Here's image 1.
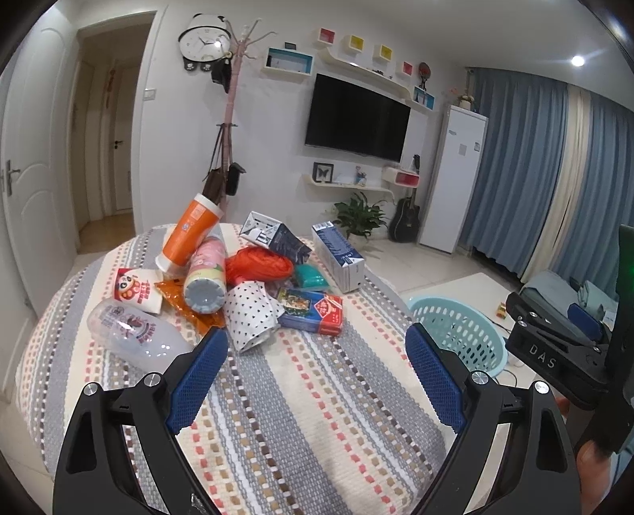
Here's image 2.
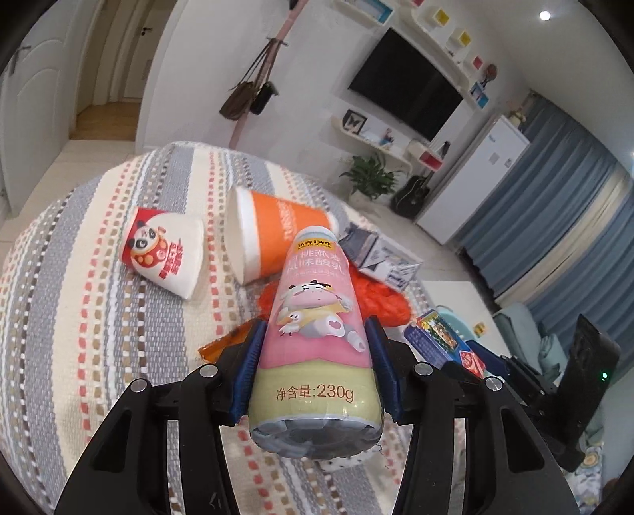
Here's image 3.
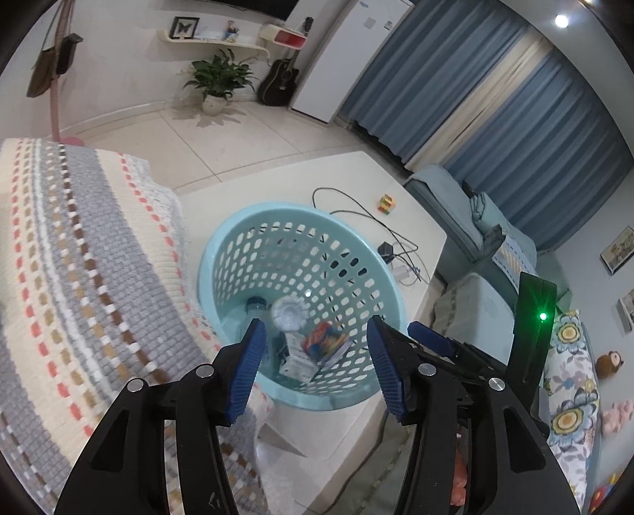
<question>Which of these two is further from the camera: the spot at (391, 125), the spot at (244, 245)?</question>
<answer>the spot at (391, 125)</answer>
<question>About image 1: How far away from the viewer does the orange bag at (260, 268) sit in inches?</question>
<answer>11.8 inches</answer>
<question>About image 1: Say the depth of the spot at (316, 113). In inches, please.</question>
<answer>66.8 inches</answer>
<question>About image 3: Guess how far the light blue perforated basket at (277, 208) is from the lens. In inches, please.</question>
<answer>12.3 inches</answer>
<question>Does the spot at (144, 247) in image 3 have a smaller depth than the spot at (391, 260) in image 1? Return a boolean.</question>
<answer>true</answer>
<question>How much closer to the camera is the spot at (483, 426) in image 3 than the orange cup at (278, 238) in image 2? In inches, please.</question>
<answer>6.3 inches</answer>
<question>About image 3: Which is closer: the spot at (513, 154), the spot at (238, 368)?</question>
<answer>the spot at (238, 368)</answer>
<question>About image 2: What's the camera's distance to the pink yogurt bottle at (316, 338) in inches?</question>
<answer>3.4 inches</answer>
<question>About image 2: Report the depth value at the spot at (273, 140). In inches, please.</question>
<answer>65.6 inches</answer>
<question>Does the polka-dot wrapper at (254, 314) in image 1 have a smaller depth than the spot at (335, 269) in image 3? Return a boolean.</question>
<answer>true</answer>
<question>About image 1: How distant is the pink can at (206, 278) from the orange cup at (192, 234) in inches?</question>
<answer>3.7 inches</answer>
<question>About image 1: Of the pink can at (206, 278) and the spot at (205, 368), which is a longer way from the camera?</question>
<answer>the pink can at (206, 278)</answer>
